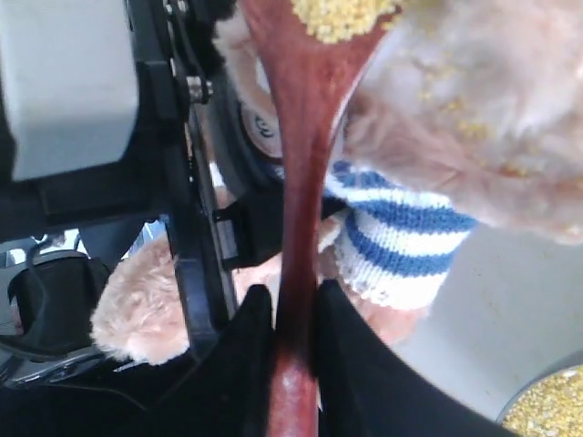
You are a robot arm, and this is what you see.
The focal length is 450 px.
Input: Say the depth of the spot at pixel (x=391, y=423).
Output: 0.06 metres
Input: Quick one: the spot at pixel (x=448, y=413) or the spot at pixel (x=264, y=382), which is farther out from the camera?
Output: the spot at pixel (x=264, y=382)
Input: Answer this for the image: the spot at pixel (x=278, y=366) closer to the camera than the spot at pixel (x=346, y=281)? Write 1 for yes and 0 for no.
Output: 1
